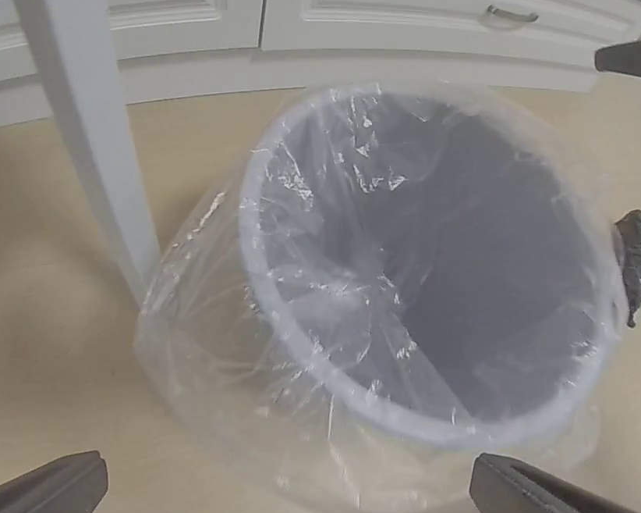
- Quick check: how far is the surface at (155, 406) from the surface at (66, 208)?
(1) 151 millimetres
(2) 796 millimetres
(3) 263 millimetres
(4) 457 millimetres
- (3) 263 millimetres
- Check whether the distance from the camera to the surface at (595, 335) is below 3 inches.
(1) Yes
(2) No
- (2) No
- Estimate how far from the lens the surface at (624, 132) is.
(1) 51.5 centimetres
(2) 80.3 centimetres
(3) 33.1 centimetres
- (2) 80.3 centimetres
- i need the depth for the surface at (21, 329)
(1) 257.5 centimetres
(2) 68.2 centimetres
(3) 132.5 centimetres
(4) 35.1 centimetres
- (4) 35.1 centimetres
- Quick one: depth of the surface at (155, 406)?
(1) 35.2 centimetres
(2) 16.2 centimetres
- (1) 35.2 centimetres
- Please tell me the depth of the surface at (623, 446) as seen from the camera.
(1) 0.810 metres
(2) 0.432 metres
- (2) 0.432 metres
